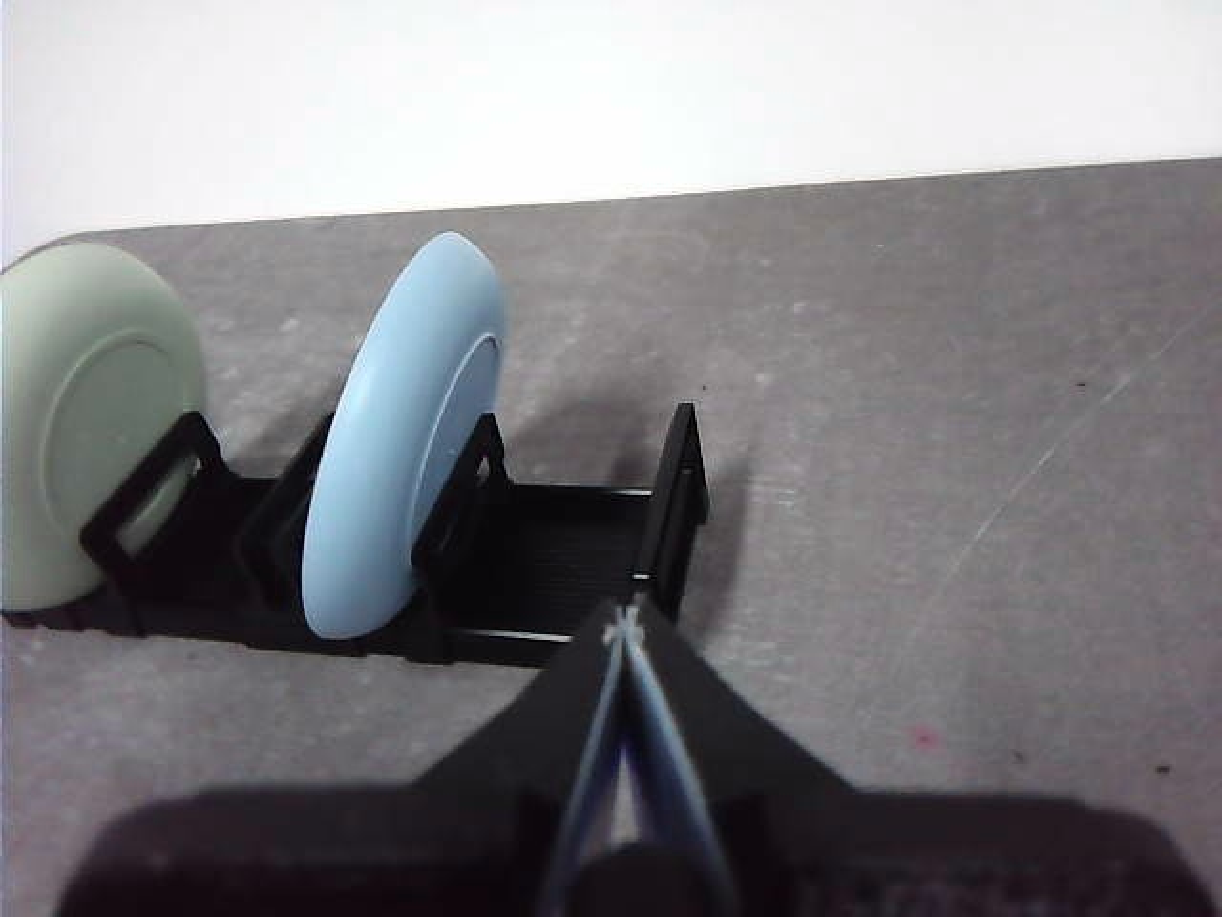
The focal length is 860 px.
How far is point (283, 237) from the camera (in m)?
0.857
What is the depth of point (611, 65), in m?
0.738
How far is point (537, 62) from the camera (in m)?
0.747
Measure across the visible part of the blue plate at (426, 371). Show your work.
Real span ~ 18.1 cm
Opposite edges: (318, 632), (479, 251)
Span in the image = sqrt((479 - 318)**2 + (632 - 251)**2) = 414 px
